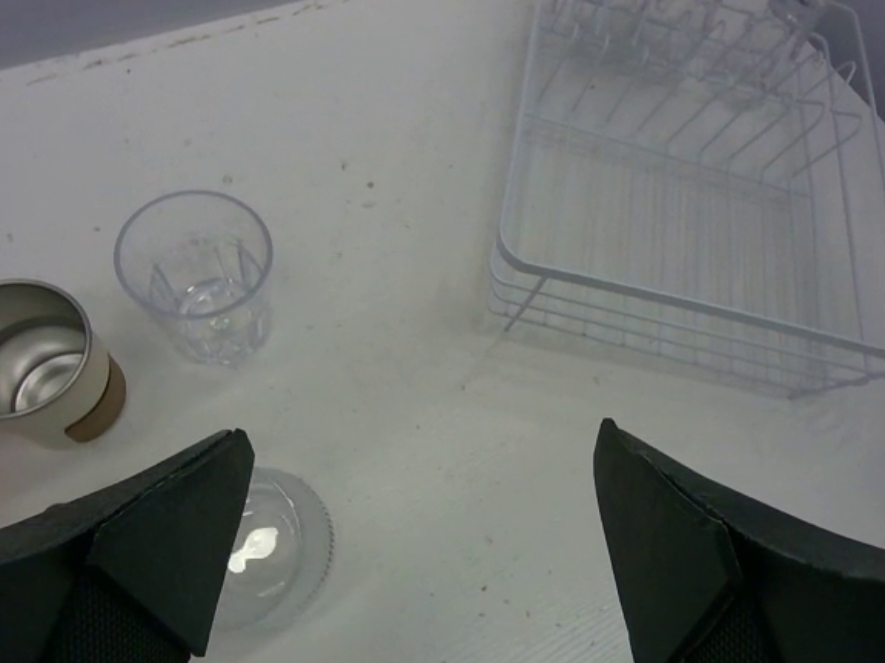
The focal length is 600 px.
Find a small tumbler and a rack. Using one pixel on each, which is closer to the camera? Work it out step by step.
Small tumbler: pixel (195, 252), depth ≈ 38.4 cm
Rack: pixel (687, 223), depth ≈ 51.7 cm
Compare the depths: 38.4 < 51.7
Closer to the camera: small tumbler
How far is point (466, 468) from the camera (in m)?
0.404
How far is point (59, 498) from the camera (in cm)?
35.3
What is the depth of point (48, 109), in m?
0.450
